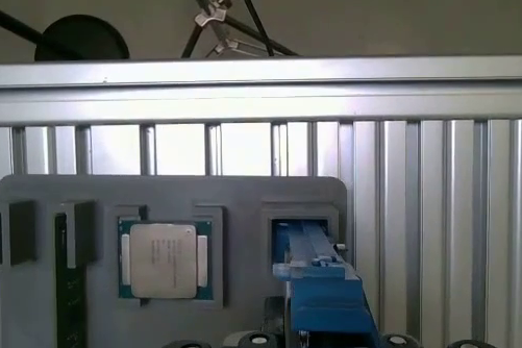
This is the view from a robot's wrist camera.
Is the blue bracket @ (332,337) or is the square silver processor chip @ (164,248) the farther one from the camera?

the square silver processor chip

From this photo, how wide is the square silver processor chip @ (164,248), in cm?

about 3.7 centimeters

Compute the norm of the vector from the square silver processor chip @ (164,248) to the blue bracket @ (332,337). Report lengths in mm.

about 142 millimeters

